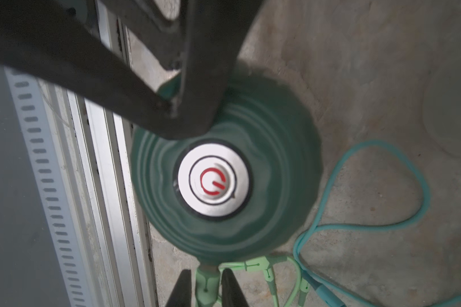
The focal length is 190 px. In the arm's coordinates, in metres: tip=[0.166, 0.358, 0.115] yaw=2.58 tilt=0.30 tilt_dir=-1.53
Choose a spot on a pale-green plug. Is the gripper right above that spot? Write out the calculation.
Pale-green plug: at (206, 286)
Going straight down, the gripper lands at: (206, 278)
Error right in the image ≈ 0.002 m
Error up in the image ≈ 0.007 m (measured parallel to the ground, though from here the point appears below the landing spot)
Image right, in the arm's axes = (cos(yaw), sin(yaw)) = (cos(2.58), sin(2.58)) = (-0.846, 0.533)
Image up, in the arm's axes = (-sin(yaw), cos(yaw)) = (-0.533, -0.846)
Move = error right · image right + error up · image up = 0.002 · (-0.846, 0.533) + 0.007 · (-0.533, -0.846) = (-0.005, -0.005) m
Goal = tip + move = (0.166, 0.358) + (-0.005, -0.005) = (0.161, 0.353) m
Length of the move = √((-0.005)² + (-0.005)²) = 0.007 m
Lined up (within 0.02 m)? 0.007 < 0.02, so yes
